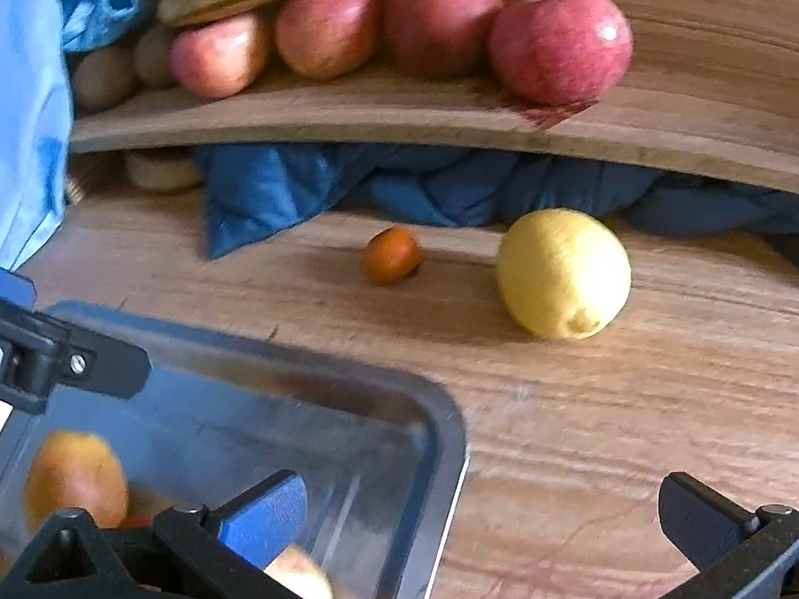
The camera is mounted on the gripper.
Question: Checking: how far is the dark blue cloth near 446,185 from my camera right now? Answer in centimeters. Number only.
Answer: 29.1

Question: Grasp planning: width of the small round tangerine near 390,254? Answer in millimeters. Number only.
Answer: 32

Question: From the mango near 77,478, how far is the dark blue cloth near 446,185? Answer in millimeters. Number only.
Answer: 235

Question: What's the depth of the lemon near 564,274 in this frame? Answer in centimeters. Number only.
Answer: 21.5

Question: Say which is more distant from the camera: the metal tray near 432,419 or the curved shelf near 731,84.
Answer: curved shelf

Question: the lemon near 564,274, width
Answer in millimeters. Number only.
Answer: 60

